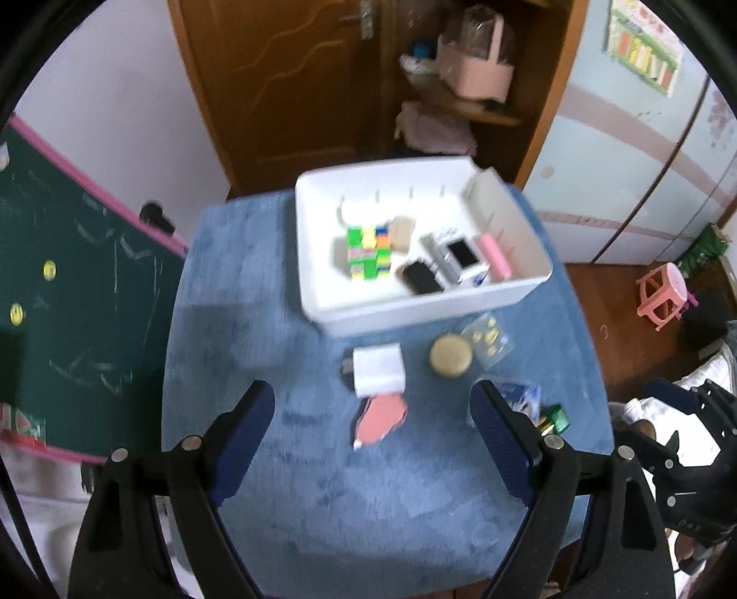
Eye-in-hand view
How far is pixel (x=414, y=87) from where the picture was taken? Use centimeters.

Depth: 67.7 centimeters.

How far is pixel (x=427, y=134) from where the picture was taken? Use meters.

Roughly 0.898 meters.

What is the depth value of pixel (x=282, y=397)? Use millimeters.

It's roughly 326 millimeters from the lens.

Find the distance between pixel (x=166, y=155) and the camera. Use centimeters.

75.8 centimeters, roughly.

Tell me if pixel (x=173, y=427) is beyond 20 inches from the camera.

No.

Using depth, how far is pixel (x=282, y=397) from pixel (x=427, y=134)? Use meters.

Best guess: 1.001 meters.

